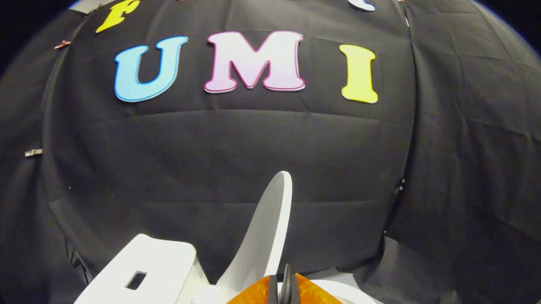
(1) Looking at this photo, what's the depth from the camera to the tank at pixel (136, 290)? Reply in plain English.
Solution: About 10.0 inches from the camera.
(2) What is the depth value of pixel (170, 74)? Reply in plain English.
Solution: It's about 26.9 inches away.
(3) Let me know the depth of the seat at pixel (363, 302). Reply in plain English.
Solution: 14.0 inches from the camera.
